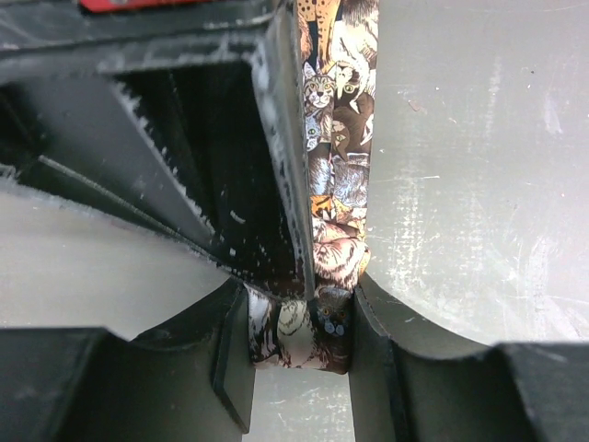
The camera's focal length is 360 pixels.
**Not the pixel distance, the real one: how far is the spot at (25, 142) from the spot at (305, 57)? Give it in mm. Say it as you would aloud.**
ninety-eight millimetres

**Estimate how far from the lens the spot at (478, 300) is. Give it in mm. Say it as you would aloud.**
one hundred fifty millimetres

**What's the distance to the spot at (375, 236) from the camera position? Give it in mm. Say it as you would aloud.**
one hundred forty-eight millimetres

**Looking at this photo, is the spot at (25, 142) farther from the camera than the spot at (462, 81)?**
no

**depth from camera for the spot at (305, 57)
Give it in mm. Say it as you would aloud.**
one hundred thirty-four millimetres

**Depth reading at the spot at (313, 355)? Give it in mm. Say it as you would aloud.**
one hundred eighteen millimetres

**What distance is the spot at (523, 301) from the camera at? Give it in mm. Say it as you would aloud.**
one hundred forty-nine millimetres

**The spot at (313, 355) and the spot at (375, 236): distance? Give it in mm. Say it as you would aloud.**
fifty-six millimetres

